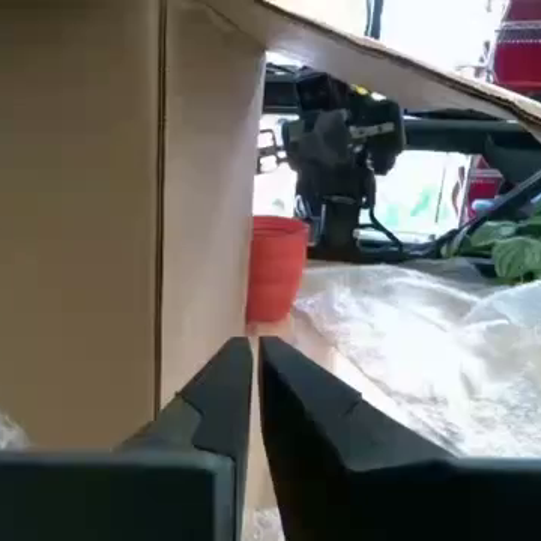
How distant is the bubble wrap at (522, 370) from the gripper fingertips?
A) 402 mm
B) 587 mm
A
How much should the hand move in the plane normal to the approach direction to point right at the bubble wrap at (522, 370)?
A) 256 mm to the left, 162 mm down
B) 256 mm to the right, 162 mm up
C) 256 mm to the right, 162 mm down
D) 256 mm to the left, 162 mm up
C
